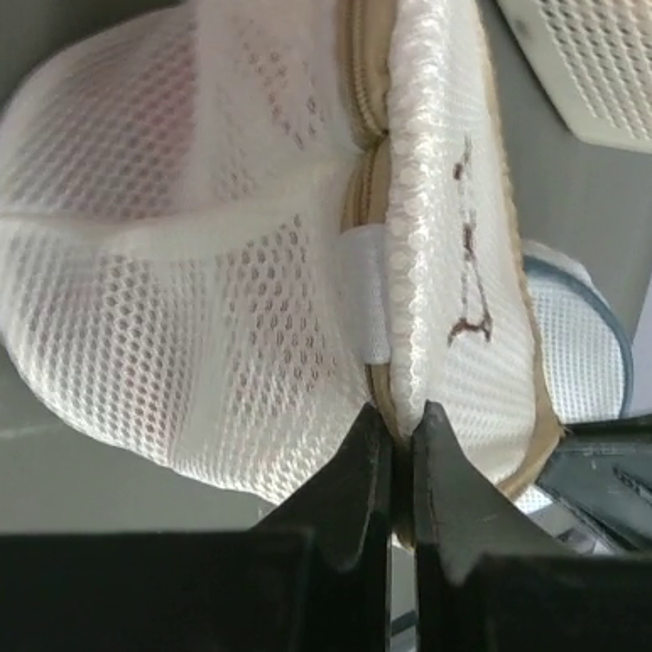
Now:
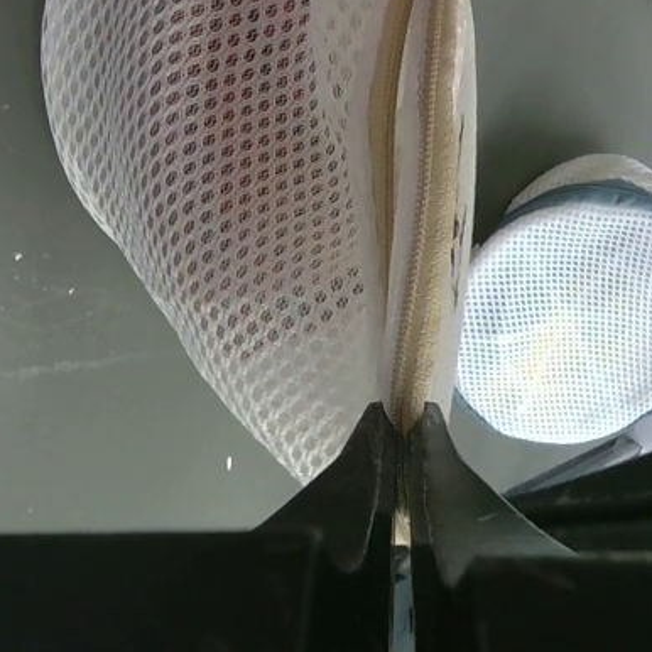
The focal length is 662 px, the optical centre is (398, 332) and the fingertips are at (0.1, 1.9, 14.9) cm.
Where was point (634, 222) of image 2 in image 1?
[540, 293]
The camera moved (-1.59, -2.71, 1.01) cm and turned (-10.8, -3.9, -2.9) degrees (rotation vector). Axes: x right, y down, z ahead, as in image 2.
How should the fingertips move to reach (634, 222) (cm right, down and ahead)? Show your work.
Match in image 1: (540, 293)
Lens distortion: small
Without the rotation = (540, 293) rotated by (10.8, 3.9, 2.9) degrees = (598, 172)
Disparity in y = 172 - 222 = -50 px
Pixels from centre = 172 - 332 = -160 px
Depth = (focal length * move down - pixels from centre * move ahead) / disparity = (662 * (-2.71) - (-160) * 1.01) / (-50) = (-1794.02 - (-161.6)) / (-50) = -1632.42 / (-50) = 32.6 cm
Right of the camera = (x - centre x) * depth / focal length = (634 - 398) * 32.6 / 662 = 11.6 cm
Down from the camera = (y - centre y) * depth / focal length = (222 - 332) * 32.6 / 662 = -5.4 cm
Offset = (right, down, depth) - fingertips = (11.6, -5.4, 32.6) - (0.1, 1.9, 14.9) = (11.5, -7.3, 17.7) cm
Between the fingers? no
